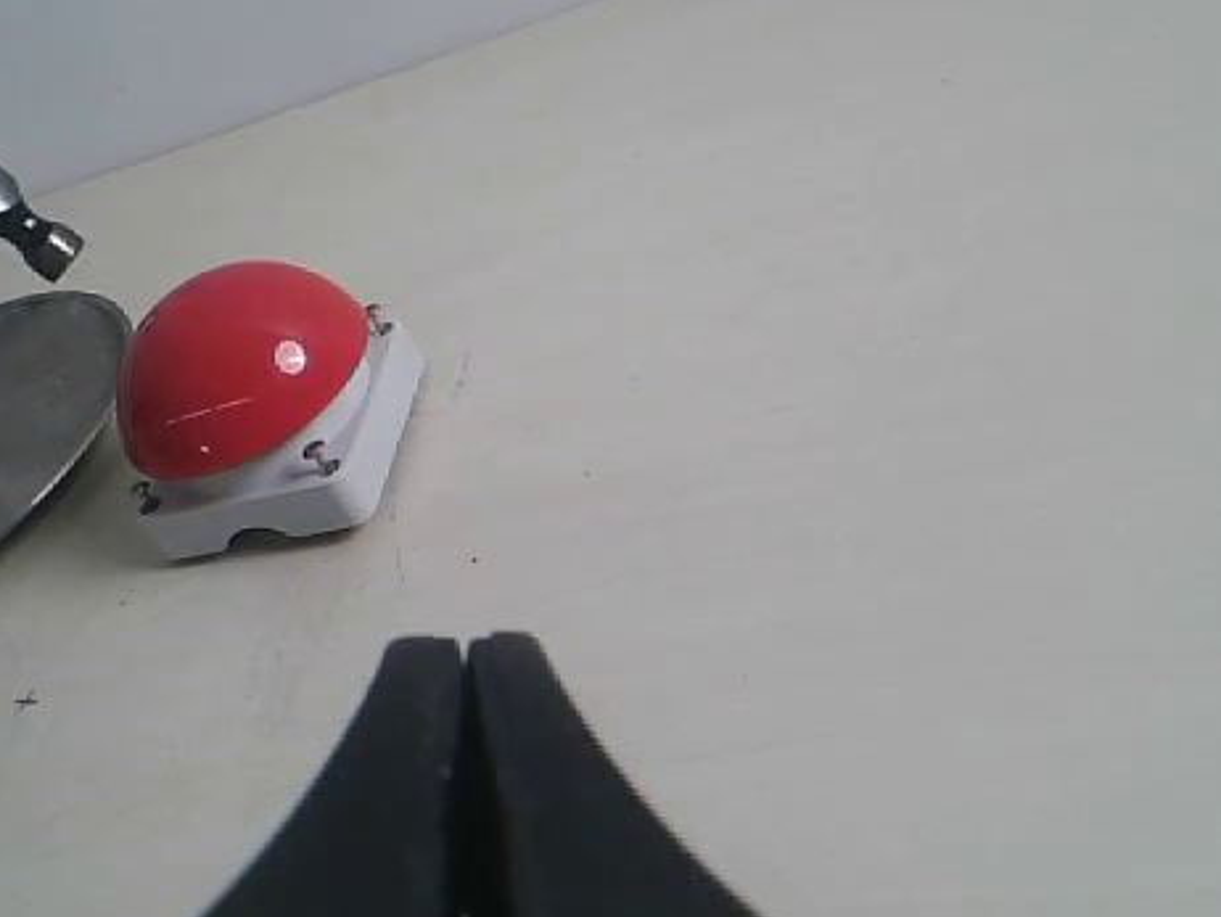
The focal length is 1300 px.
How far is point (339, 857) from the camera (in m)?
0.08
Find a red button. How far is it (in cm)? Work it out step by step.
Position in the image: (247, 352)
Edge pixels: (120, 420), (354, 303)
Size in pixels = √((354 - 120)² + (420 - 303)²) = 262 px
Real size ≈ 8.7 cm
Depth = focal length · real size / size in pixels = 1300 · 8.7 / 262 = 43.2 cm
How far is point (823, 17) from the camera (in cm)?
55.6
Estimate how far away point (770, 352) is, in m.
0.40
